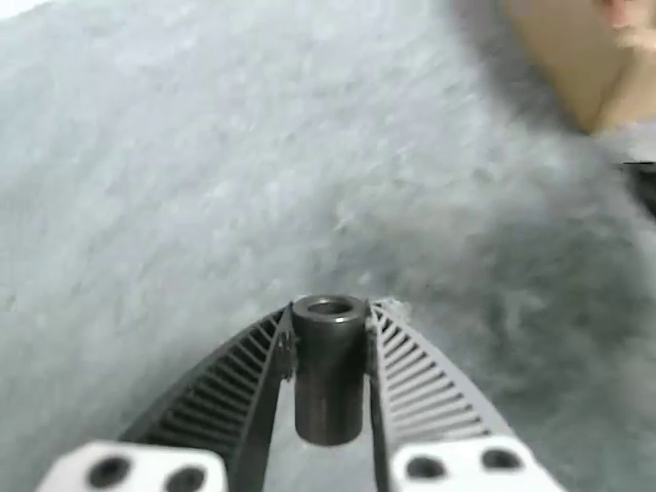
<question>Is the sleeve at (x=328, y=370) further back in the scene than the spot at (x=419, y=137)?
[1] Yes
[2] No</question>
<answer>2</answer>
